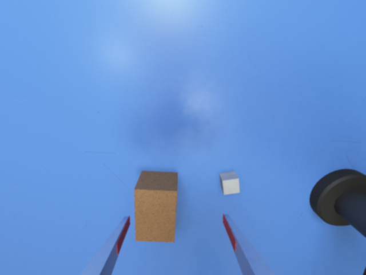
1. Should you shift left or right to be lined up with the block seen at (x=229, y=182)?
To center on the block seen at (x=229, y=182), the arm must translate right.
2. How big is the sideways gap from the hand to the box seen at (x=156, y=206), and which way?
I need to move sideways to line up with the box seen at (x=156, y=206), and the move is 1.0 in left.
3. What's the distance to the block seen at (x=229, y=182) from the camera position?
The photo places the block seen at (x=229, y=182) at a depth of 9.9 in.
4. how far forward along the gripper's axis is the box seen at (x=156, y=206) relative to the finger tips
The approach depth from the fingertips to the box seen at (x=156, y=206) is about 3.1 in.
